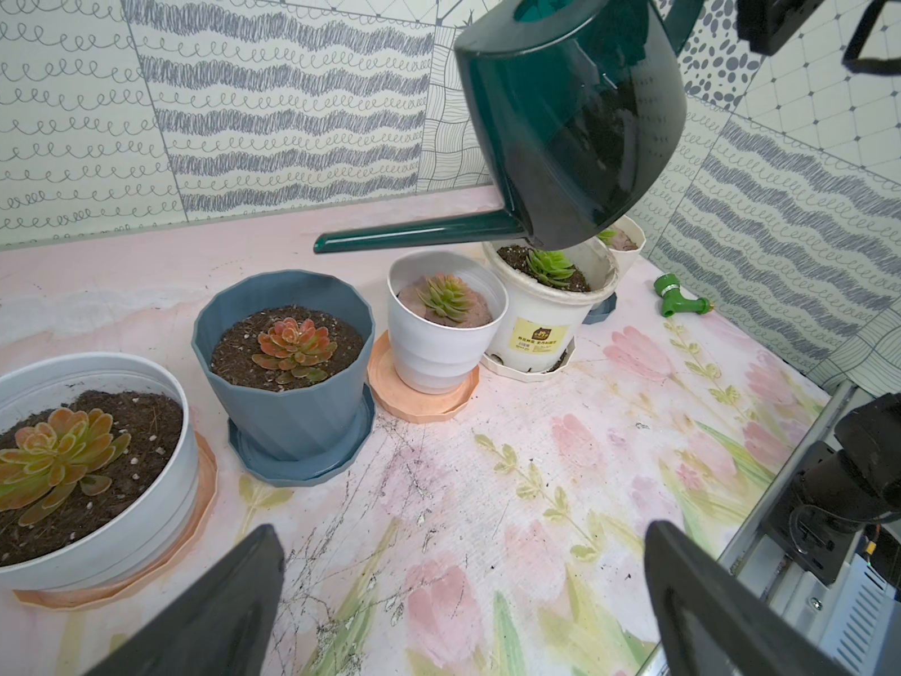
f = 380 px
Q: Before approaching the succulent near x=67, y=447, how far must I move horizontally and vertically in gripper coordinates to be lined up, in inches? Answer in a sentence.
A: It's 9.3 inches to the left and 2.8 inches down.
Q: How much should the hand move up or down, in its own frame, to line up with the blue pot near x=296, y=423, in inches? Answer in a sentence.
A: The TCP, moving up or down in the gripper's frame to center on the blue pot near x=296, y=423, needs to go 4.2 inches down.
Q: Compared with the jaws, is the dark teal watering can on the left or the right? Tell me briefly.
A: My answer: right.
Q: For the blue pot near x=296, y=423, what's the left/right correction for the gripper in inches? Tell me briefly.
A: Roughly 5.1 inches to the left.
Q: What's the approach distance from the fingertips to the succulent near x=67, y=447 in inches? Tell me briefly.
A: Something like 4.3 inches.
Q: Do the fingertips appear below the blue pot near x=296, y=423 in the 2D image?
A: Yes.
